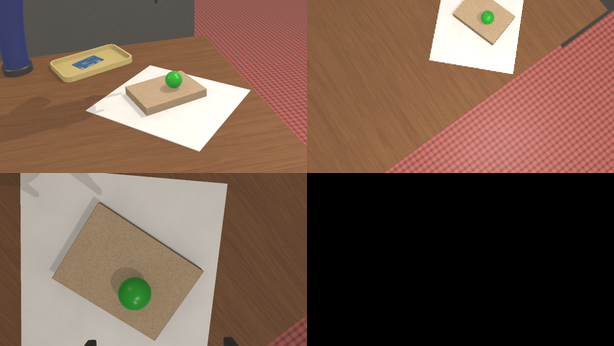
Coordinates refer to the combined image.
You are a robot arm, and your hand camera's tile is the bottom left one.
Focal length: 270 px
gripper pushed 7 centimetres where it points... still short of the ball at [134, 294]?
yes
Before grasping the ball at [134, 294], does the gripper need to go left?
yes
